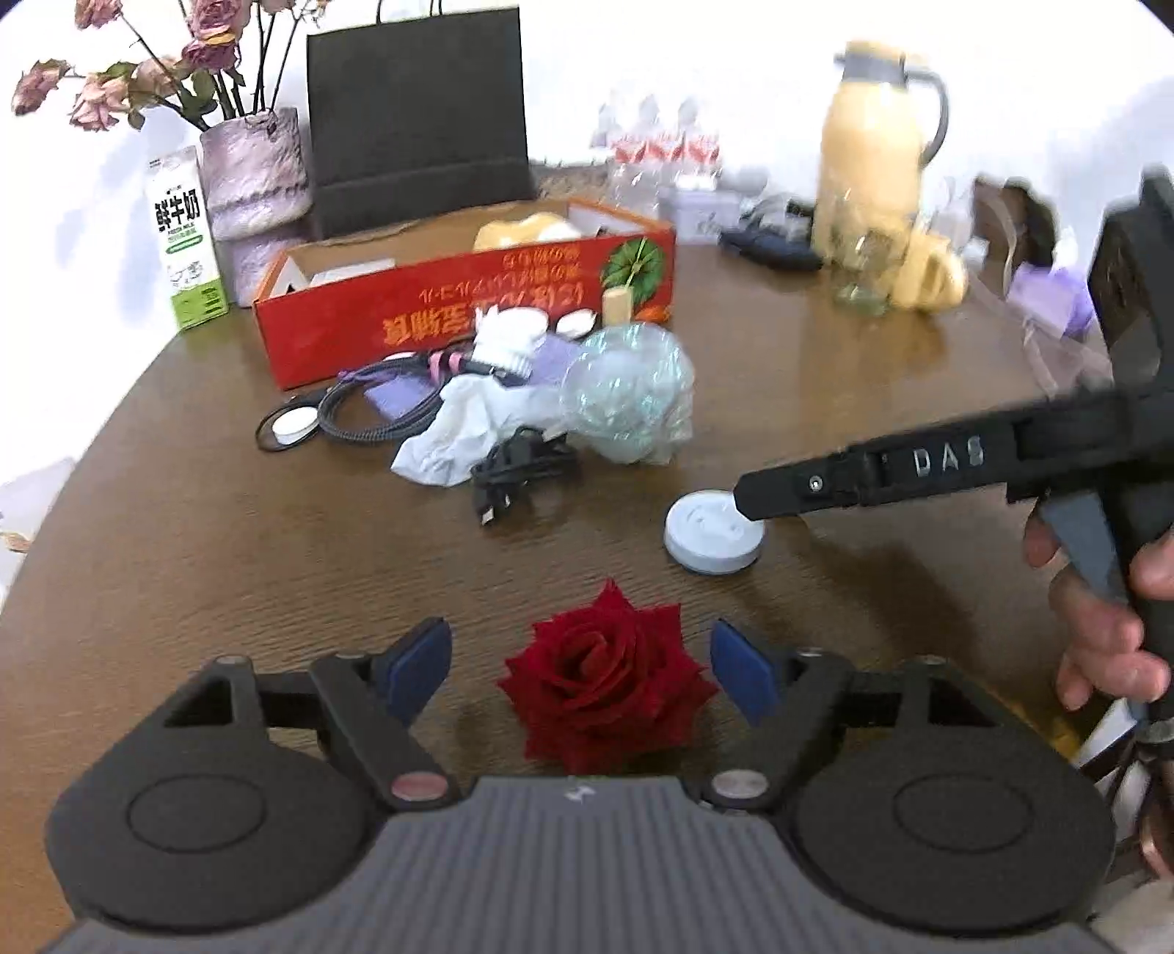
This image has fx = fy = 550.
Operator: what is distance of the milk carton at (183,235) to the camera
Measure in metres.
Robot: ~0.475 metres.
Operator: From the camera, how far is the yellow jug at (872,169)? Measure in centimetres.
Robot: ~49.6 centimetres.
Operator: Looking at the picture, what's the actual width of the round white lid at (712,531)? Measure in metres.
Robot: ~0.042 metres.
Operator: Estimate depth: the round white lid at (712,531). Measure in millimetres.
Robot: ~213 millimetres.
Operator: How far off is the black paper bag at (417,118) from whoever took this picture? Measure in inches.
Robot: ~19.4 inches.
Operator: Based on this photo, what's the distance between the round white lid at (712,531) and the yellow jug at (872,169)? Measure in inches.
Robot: ~22.2 inches.
